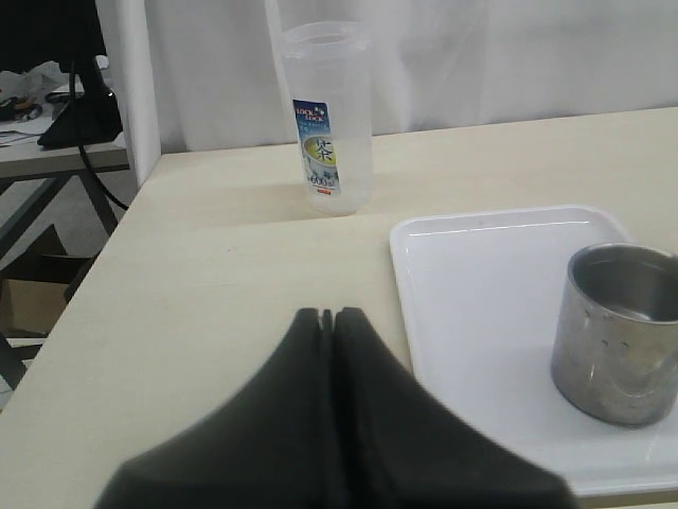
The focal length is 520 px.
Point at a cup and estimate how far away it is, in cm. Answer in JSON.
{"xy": [616, 350], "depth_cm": 27.7}
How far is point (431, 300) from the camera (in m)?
0.401
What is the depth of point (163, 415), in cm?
33.8
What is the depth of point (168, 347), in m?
0.388
